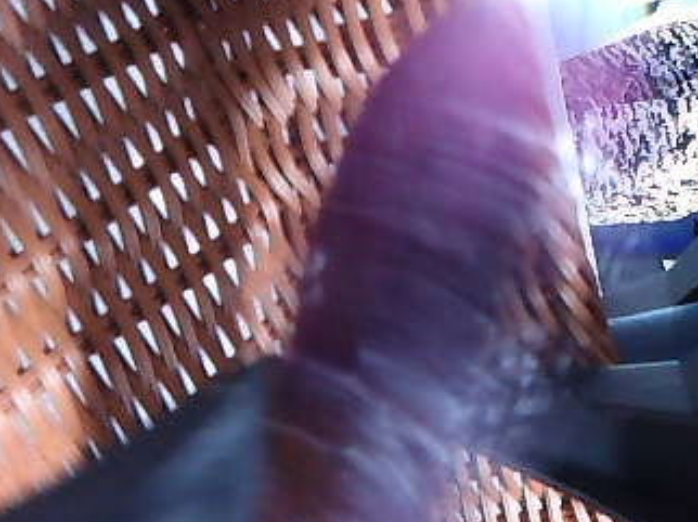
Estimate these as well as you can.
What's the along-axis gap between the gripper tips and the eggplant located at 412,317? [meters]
0.013 m
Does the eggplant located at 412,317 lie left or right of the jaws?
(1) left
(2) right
1
